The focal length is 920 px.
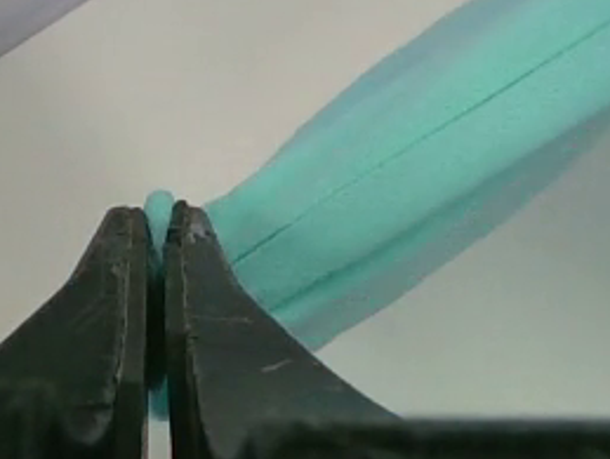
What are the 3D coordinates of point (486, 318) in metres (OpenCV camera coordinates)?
(0.116, 0.057, 0.645)

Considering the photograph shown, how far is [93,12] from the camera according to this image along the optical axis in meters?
0.835

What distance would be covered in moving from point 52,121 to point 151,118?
0.095 metres

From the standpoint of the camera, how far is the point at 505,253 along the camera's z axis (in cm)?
66.2

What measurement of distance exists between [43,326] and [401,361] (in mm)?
561

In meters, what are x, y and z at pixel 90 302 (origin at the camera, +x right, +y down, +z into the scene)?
(-0.023, 0.008, 0.100)

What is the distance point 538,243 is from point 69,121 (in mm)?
395

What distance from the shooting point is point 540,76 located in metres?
0.162

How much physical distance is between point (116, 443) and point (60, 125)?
0.773 m

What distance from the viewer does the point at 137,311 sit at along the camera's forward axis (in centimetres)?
10.1

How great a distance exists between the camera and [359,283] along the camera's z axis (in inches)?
6.61

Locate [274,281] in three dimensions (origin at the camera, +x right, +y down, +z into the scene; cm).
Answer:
(-0.6, 0.9, 16.0)

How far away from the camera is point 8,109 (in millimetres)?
805

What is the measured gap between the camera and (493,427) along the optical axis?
36 mm

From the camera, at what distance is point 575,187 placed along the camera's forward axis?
0.672m

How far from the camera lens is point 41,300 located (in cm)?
71.5

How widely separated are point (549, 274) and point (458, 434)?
24.97 inches

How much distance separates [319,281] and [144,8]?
2.325 ft
